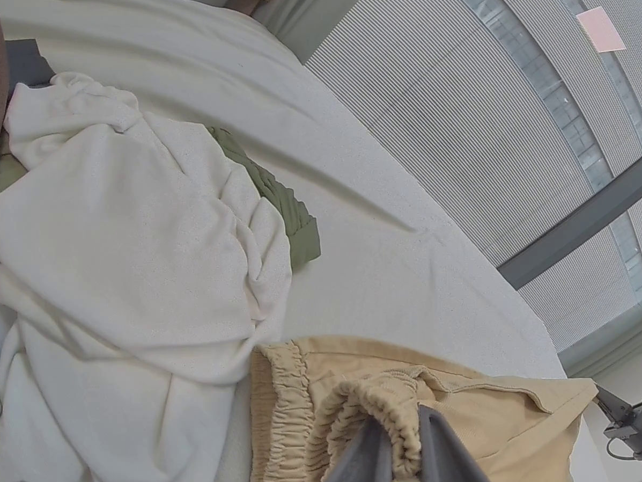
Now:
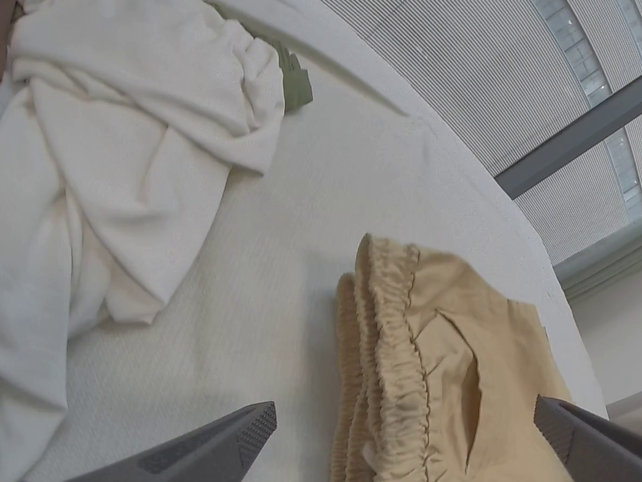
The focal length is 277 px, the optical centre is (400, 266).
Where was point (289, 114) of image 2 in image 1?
[297, 273]
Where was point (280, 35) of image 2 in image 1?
[290, 164]
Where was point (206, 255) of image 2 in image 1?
[221, 477]
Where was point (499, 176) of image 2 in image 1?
[503, 266]
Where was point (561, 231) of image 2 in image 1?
[567, 317]
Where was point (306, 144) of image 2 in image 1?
[312, 310]
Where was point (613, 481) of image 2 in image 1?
on the gripper
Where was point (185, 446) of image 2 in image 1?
on the gripper
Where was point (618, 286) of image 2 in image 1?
[627, 366]
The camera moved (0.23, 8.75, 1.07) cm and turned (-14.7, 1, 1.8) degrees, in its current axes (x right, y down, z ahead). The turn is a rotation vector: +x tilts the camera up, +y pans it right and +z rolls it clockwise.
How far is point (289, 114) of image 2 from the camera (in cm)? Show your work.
Same point in image 1: (297, 273)
Lens distortion: too large to triangulate
Estimated depth: about 22.6 cm
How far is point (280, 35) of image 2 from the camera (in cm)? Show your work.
Same point in image 1: (290, 164)
Lens distortion: too large to triangulate
Estimated depth: about 27.6 cm
